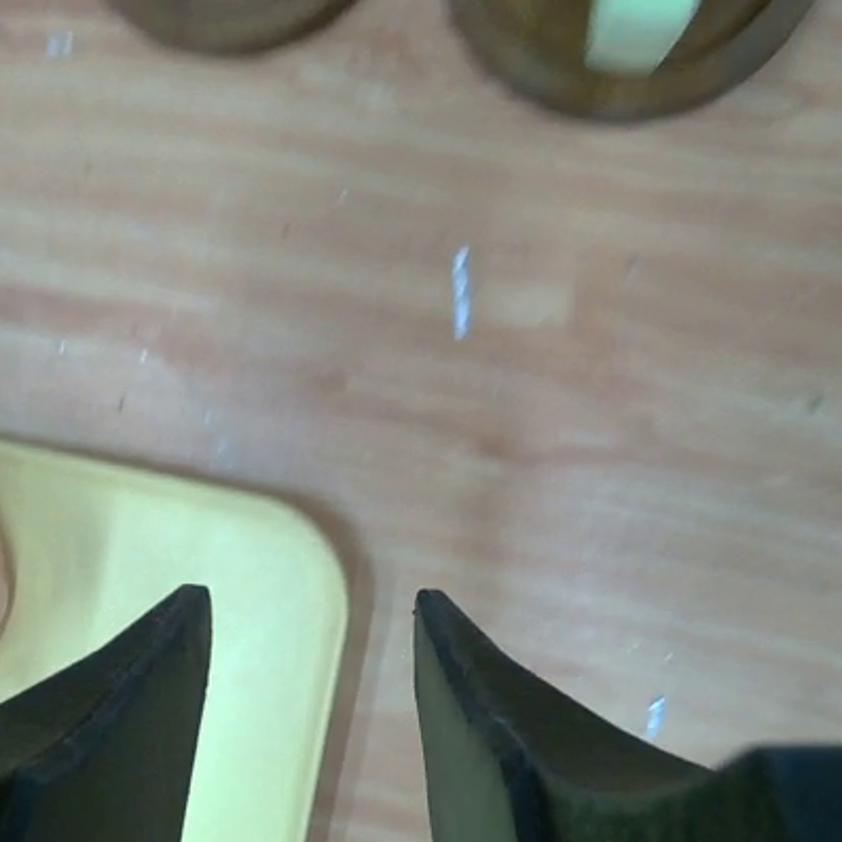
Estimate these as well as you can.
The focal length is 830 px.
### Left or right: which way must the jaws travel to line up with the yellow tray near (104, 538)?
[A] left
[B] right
[A]

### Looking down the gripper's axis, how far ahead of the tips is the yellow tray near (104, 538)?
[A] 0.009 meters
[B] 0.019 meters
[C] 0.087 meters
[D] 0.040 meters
[C]

